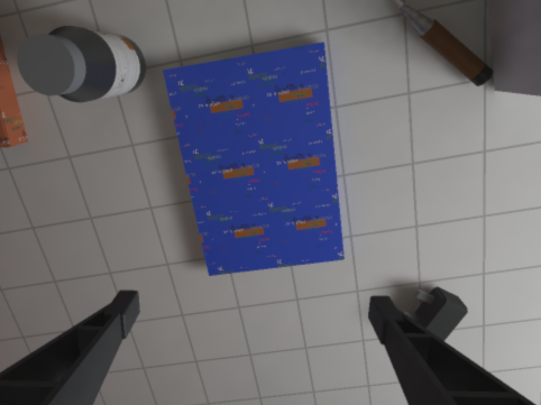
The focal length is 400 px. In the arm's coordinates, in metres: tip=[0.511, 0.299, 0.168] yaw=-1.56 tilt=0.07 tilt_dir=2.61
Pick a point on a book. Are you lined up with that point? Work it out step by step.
Book: pixel (259, 158)
Spot straight below the gripper: (264, 178)
Offset right in the image ≈ -0.004 m
Offset up in the image ≈ 0.015 m
Image right, in the arm's axes = (cos(yaw), sin(yaw)) = (cos(-1.56), sin(-1.56)) = (0.011, -1.000)
Image up, in the arm's axes = (-sin(yaw), cos(yaw)) = (1.000, 0.011)
Move = offset right · image right + offset up · image up = -0.004 · (0.011, -1.000) + 0.015 · (1.000, 0.011) = (0.015, 0.004) m
Target = tip + move = (0.511, 0.299) + (0.015, 0.004) = (0.526, 0.303) m
Length of the move = √(0.015² + 0.004²) = 0.016 m
Lined up (within 0.02 m)? 0.016 < 0.02, so yes
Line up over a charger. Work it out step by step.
Charger: pixel (439, 312)
Spot straight below the gripper: (264, 178)
Offset right in the image ≈ 0.149 m
Offset up in the image ≈ -0.108 m
Image right, in the arm's axes = (cos(yaw), sin(yaw)) = (cos(-1.56), sin(-1.56)) = (0.011, -1.000)
Image up, in the arm's axes = (-sin(yaw), cos(yaw)) = (1.000, 0.011)
Move = offset right · image right + offset up · image up = 0.149 · (0.011, -1.000) + (-0.108) · (1.000, 0.011) = (-0.106, -0.150) m
Target = tip + move = (0.511, 0.299) + (-0.106, -0.150) = (0.405, 0.149) m
Length of the move = √((-0.106)² + (-0.150)²) = 0.184 m
Lined up to begin with (within 0.02 m)? 0.184 ≥ 0.02, so no
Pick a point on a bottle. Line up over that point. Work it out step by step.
Bottle: pixel (81, 64)
Spot straight below the gripper: (264, 178)
Offset right in the image ≈ -0.098 m
Offset up in the image ≈ 0.082 m
Image right, in the arm's axes = (cos(yaw), sin(yaw)) = (cos(-1.56), sin(-1.56)) = (0.011, -1.000)
Image up, in the arm's axes = (-sin(yaw), cos(yaw)) = (1.000, 0.011)
Move = offset right · image right + offset up · image up = -0.098 · (0.011, -1.000) + 0.082 · (1.000, 0.011) = (0.081, 0.099) m
Target = tip + move = (0.511, 0.299) + (0.081, 0.099) = (0.592, 0.398) m
Length of the move = √(0.081² + 0.099²) = 0.128 m
Lined up to begin with (within 0.02 m)? 0.128 ≥ 0.02, so no
